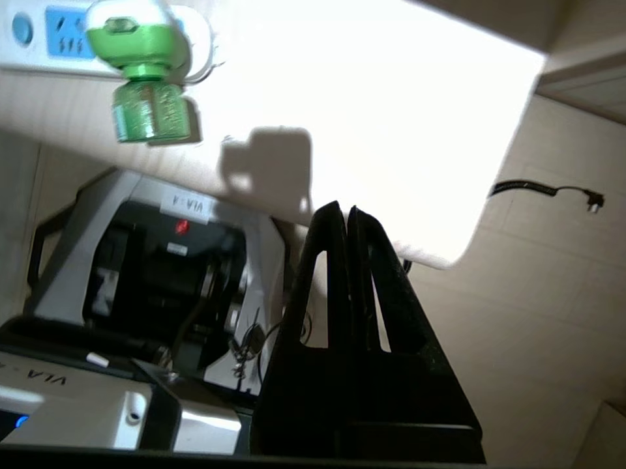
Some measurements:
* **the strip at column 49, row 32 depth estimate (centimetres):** 31.6
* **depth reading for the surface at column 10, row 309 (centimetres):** 115.1
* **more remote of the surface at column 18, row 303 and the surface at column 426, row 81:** surface at column 18, row 303
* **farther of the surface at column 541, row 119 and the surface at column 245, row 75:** surface at column 541, row 119
